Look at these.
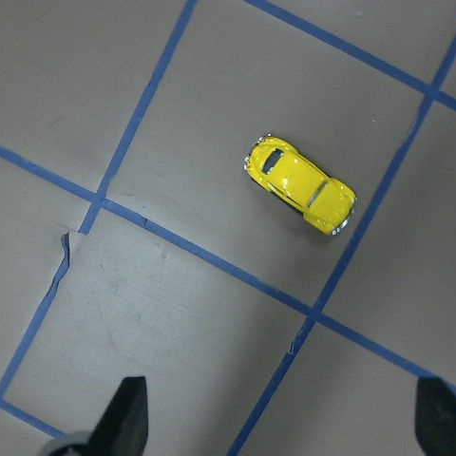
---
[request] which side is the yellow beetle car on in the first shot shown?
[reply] right
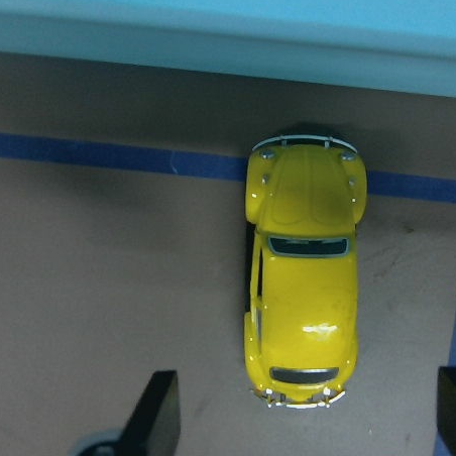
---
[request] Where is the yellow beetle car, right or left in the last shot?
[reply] right
